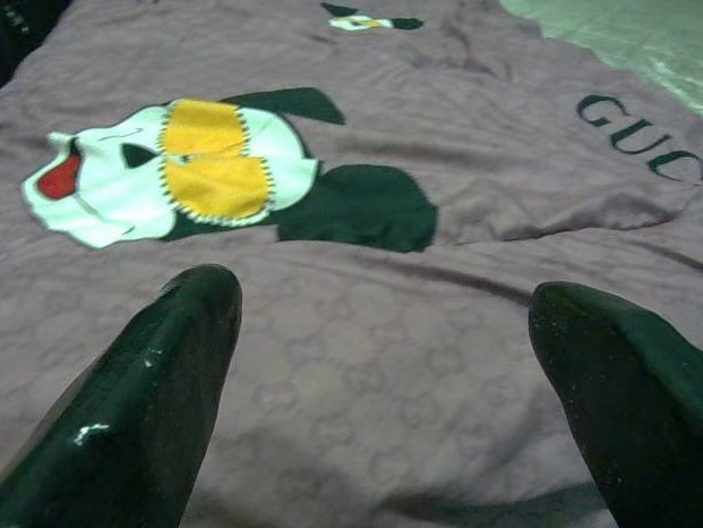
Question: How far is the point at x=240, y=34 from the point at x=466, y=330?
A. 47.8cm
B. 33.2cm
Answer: A. 47.8cm

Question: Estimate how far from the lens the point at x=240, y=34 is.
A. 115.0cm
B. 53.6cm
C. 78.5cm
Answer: B. 53.6cm

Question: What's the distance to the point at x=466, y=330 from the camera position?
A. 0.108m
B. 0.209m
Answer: B. 0.209m

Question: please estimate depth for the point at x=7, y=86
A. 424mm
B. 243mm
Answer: A. 424mm

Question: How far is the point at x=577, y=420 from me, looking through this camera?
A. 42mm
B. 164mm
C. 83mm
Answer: C. 83mm

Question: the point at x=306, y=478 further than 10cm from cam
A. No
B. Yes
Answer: B. Yes

